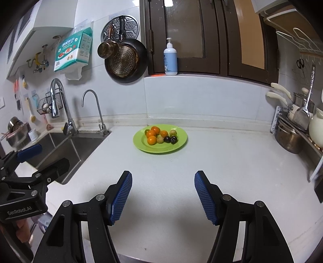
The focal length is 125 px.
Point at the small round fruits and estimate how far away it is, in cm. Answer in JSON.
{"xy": [160, 138], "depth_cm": 48.5}
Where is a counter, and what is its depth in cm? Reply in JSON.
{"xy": [222, 161], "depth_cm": 38.5}
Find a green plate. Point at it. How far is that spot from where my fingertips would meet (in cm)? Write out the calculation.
Where the fingertips would meet: pixel (164, 173), depth: about 12.9 cm
Green plate: pixel (181, 142), depth: about 46.7 cm
Ahead = object depth - fingertip depth = 46.7 - 12.9 = 33.8 cm
Right of the fingertips: about 6.9 cm
Down from the fingertips: about -2.4 cm
Straight-line distance = sqrt(ahead^2 + right^2 + down^2) = sqrt(33.8^2 + 6.9^2 + (-2.4)^2) = 34.6 cm
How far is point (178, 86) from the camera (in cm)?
53.0
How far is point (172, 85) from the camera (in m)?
0.532
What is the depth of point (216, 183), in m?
0.313
